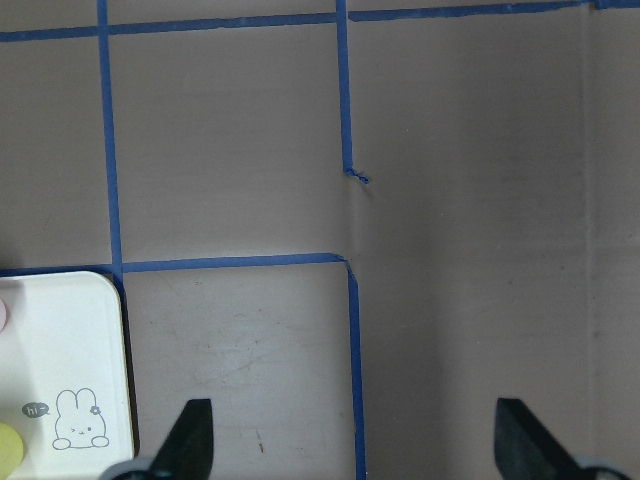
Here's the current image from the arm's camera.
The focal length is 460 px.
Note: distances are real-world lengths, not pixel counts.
The estimated distance from the point at x=60, y=389 to the point at x=539, y=76 is 0.58 m.
Looking through the camera, the point at x=539, y=76 is about 0.46 m away.
The camera is separated from the point at x=60, y=389 by 0.48 m.
The z-distance from the camera to the point at x=271, y=262 is 0.47 m.
Seen from the camera, the point at x=70, y=89 lies at a depth of 0.47 m.
The camera is separated from the point at x=403, y=302 by 0.47 m.
